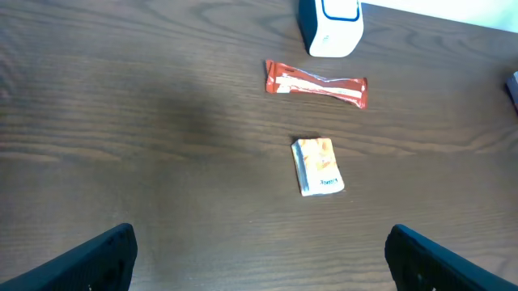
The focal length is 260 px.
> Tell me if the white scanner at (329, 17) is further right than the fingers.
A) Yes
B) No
A
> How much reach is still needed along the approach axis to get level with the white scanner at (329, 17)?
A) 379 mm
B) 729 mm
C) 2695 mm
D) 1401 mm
A
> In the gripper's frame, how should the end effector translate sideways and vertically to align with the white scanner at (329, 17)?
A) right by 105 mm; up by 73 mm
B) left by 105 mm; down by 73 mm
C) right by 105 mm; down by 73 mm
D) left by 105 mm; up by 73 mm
A
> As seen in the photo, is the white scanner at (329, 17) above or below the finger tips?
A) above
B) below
A
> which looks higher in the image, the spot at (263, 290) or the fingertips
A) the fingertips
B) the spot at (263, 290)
A
